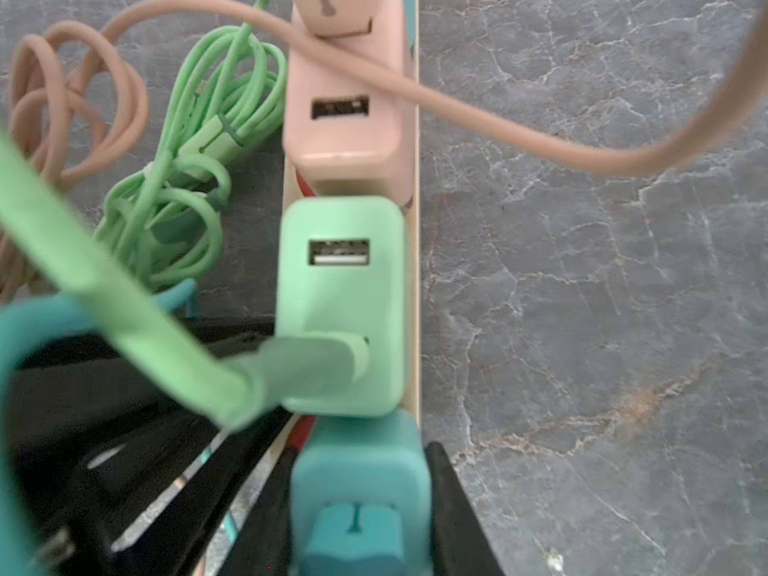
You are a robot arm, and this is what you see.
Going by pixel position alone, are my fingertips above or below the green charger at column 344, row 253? below
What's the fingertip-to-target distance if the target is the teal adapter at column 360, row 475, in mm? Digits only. 27
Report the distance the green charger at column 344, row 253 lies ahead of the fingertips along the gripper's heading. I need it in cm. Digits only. 1.0
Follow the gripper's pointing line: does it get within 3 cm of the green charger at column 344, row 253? nope
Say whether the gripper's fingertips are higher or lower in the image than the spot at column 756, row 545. higher
